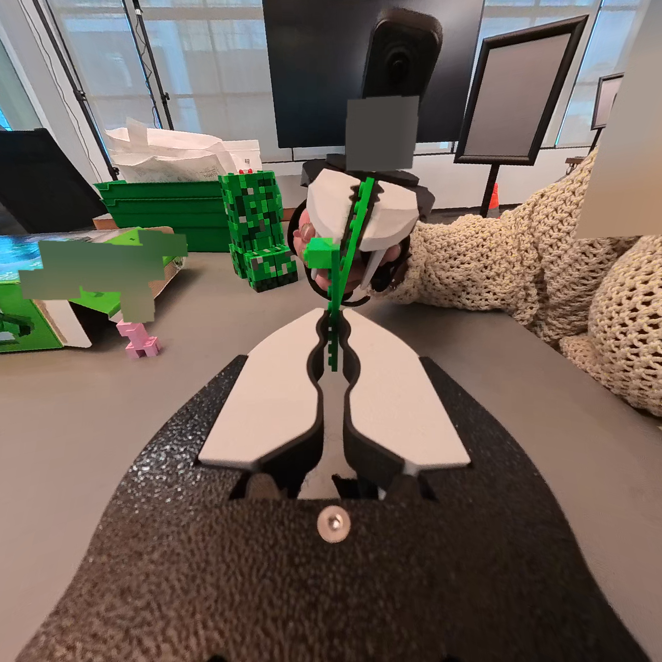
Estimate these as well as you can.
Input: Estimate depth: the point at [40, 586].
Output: 13.1 cm.
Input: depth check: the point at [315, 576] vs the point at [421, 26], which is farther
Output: The point at [421, 26].
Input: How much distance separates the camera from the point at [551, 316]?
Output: 28.7 cm.
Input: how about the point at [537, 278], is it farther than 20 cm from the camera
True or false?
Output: True.
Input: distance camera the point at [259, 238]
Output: 39.4 cm.
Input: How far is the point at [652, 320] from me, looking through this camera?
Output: 17.5 cm.
